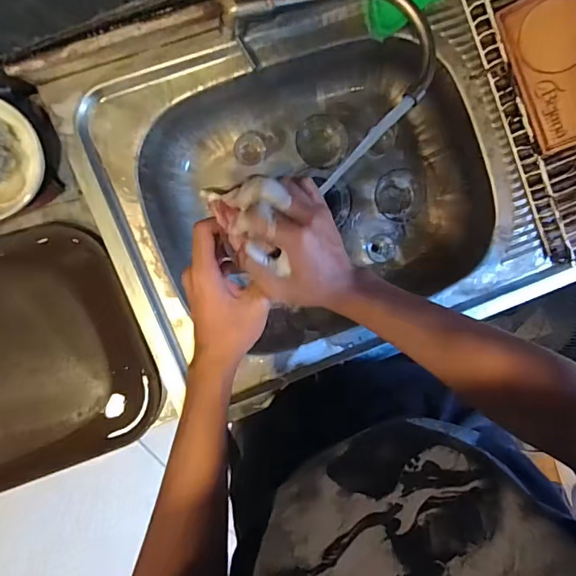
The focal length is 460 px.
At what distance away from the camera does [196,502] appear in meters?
0.42

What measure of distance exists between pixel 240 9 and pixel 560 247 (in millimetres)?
523

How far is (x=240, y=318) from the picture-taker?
45.6 centimetres

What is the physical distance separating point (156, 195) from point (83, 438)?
33.8 cm

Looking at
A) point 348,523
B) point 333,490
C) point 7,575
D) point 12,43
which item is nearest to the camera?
point 348,523

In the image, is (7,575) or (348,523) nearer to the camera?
(348,523)

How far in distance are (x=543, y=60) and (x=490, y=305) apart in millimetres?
334

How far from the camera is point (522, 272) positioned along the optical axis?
2.102 ft

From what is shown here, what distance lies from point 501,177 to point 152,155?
49.2cm

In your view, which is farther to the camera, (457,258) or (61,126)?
(457,258)

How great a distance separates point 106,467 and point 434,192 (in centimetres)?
143.3

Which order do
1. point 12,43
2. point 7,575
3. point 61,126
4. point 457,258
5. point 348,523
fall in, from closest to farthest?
point 348,523 < point 12,43 < point 61,126 < point 457,258 < point 7,575

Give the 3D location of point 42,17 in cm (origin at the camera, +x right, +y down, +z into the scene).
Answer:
(-24.3, -27.3, 48.9)

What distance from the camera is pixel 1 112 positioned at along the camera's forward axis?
602 mm

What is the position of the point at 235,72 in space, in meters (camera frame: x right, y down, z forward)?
(-0.066, -0.284, 0.610)

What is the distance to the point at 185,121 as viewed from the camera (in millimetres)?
690

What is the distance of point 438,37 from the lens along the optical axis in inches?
24.06

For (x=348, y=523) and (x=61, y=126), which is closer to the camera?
(x=348, y=523)

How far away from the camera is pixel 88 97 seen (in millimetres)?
604

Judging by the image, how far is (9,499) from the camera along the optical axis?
1.56 metres

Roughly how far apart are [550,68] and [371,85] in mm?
269

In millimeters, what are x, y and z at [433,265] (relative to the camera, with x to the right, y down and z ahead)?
(251, -41, 766)

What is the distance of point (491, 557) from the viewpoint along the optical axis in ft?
0.87
